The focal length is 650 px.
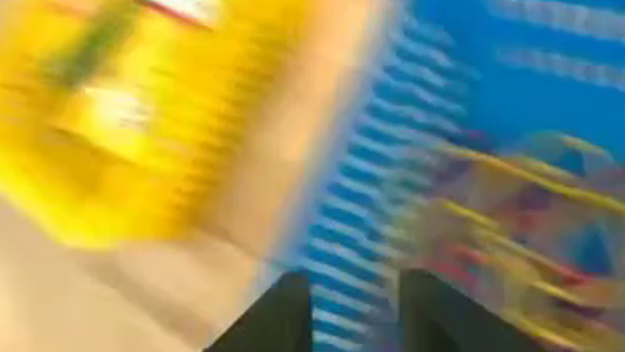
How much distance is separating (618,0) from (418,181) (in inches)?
3.27

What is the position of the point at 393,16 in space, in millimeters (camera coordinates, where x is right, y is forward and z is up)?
(25, 202, 49)

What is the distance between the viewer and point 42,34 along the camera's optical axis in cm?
28.3

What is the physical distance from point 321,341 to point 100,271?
128mm

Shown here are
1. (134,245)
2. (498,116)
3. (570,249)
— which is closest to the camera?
(570,249)

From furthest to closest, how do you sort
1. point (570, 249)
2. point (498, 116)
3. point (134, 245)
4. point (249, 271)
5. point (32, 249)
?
point (32, 249), point (134, 245), point (249, 271), point (498, 116), point (570, 249)

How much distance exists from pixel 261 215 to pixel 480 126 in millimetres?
94

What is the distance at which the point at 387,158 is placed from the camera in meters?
0.214

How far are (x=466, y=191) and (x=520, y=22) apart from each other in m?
0.057

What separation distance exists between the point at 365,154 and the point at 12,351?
0.204m

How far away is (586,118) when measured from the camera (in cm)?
21.8

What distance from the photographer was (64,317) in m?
0.294

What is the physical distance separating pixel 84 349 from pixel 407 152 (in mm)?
170

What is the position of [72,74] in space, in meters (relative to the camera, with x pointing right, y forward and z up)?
(-0.101, 0.273, 0.042)

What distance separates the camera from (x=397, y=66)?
20.7 centimetres

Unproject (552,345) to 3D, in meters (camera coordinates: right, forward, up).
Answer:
(0.071, 0.192, -0.050)

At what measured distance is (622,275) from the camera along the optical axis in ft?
0.624

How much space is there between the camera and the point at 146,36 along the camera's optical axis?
0.264m

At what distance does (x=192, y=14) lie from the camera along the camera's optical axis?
0.263m

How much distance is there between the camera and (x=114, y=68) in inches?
10.46

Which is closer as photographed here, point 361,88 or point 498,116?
point 361,88

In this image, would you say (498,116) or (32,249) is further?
(32,249)
